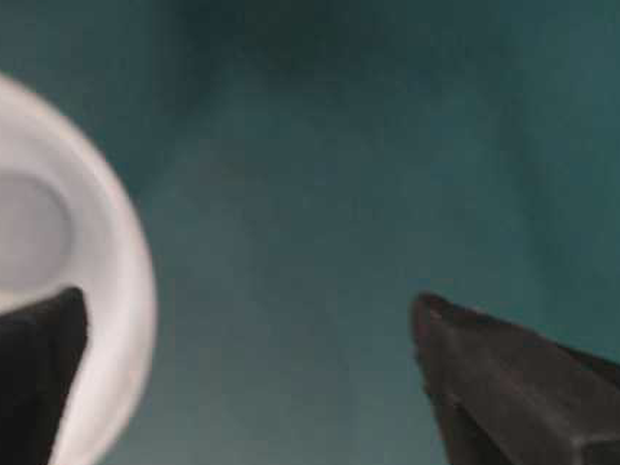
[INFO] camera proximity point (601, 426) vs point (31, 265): point (601, 426)
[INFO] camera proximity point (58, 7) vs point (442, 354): point (442, 354)
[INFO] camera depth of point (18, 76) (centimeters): 22.6
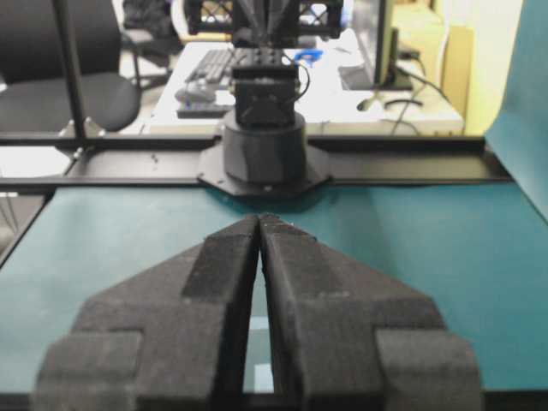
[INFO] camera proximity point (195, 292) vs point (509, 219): point (195, 292)
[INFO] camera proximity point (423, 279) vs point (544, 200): point (423, 279)
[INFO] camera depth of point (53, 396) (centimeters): 7.9
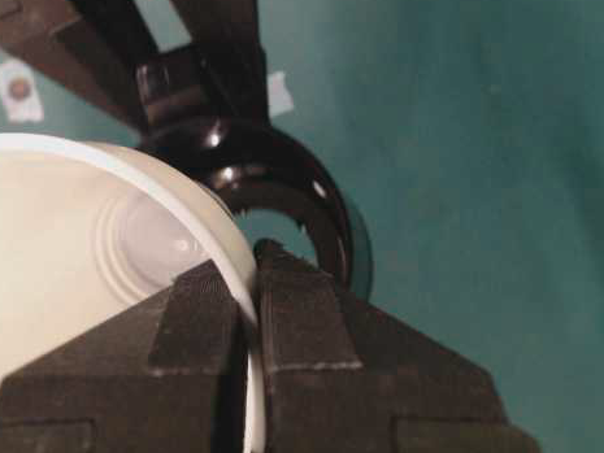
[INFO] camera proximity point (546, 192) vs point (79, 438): point (79, 438)
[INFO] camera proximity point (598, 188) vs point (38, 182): point (38, 182)
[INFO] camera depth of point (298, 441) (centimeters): 8.3
